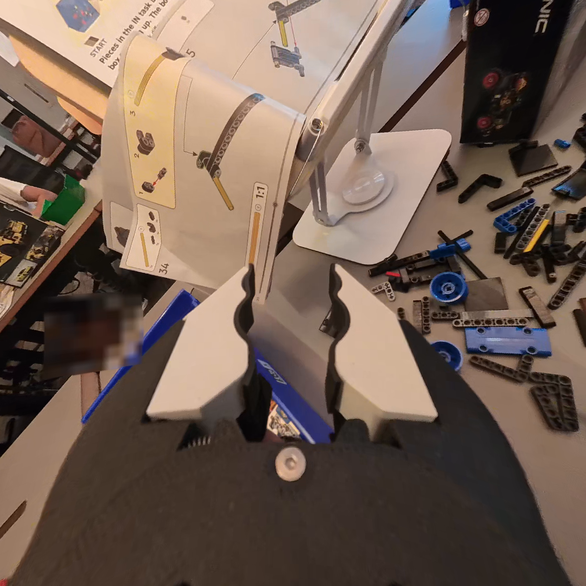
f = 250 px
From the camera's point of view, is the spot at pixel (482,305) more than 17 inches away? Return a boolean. False
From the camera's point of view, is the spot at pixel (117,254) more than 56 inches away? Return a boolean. True
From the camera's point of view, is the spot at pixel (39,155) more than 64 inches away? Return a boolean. True
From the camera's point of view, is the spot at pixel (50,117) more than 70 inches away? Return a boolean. True
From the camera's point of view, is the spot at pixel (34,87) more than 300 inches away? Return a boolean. False
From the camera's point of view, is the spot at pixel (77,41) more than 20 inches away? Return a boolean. False
